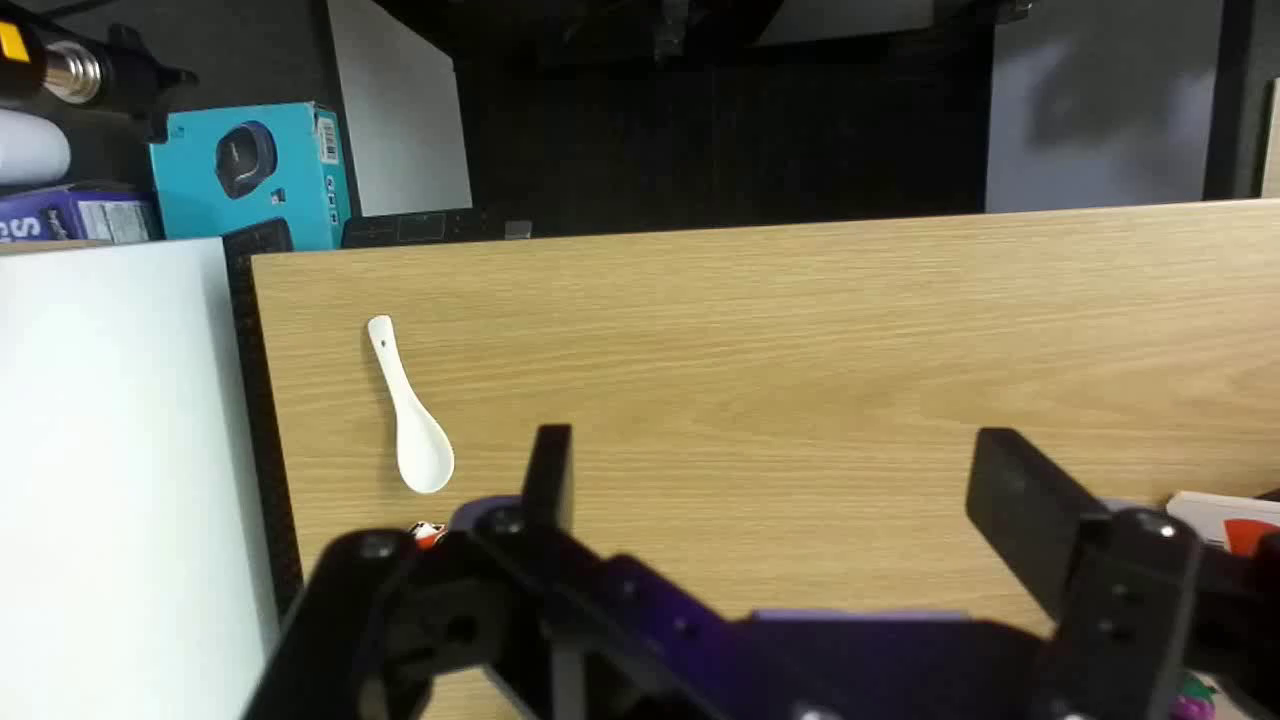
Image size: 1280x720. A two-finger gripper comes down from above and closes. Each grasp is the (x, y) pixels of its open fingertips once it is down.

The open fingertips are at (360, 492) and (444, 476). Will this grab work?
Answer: No

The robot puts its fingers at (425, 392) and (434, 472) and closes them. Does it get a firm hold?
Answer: No

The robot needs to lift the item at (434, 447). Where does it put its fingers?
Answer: [[377, 424], [474, 400]]

